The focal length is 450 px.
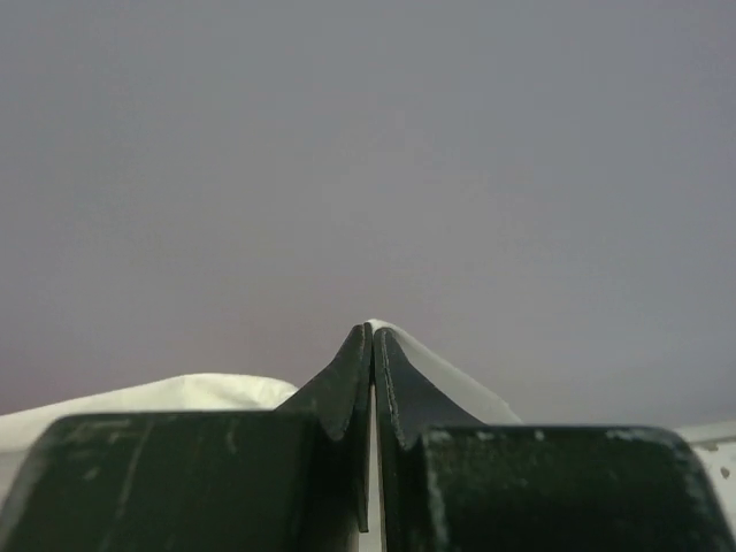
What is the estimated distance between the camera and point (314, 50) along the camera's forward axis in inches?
11.44

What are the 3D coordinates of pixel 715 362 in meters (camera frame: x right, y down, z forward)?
(0.372, 0.087, 0.491)

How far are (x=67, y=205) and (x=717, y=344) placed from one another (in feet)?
2.088

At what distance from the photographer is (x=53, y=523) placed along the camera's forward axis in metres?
0.029

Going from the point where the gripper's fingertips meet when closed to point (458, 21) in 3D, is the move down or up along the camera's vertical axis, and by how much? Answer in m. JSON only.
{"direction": "up", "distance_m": 0.181}

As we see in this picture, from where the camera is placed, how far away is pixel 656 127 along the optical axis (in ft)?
1.049

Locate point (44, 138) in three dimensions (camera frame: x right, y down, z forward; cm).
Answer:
(-24.8, -10.8, 33.2)

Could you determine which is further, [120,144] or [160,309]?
[160,309]

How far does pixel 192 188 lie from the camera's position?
1.178 feet

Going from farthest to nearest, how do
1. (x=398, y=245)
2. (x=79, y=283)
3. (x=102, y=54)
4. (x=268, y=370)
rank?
(x=268, y=370) → (x=79, y=283) → (x=398, y=245) → (x=102, y=54)

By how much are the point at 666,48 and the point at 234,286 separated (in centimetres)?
38.5

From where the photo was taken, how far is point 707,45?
0.285 metres

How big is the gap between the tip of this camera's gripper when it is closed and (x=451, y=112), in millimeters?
223

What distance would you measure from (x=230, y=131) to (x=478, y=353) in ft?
1.072

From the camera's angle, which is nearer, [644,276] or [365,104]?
[365,104]

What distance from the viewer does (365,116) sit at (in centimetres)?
31.9

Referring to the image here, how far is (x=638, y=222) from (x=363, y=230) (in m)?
0.229

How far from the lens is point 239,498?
30mm

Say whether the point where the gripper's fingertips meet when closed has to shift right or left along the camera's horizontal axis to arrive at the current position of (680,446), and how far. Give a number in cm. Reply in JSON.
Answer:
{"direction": "right", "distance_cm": 2.4}

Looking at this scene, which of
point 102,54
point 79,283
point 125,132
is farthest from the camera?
point 79,283

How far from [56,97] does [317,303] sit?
0.259m

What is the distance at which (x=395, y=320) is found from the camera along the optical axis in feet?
1.498

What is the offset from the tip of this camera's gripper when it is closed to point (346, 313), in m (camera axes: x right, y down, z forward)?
(-0.029, 0.012, 0.303)

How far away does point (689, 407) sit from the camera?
54.7 cm

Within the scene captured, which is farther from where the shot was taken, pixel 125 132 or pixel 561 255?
pixel 561 255

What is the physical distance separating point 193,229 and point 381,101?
0.635ft

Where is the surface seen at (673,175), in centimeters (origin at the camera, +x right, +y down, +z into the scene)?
(22.7, -8.3, 34.4)
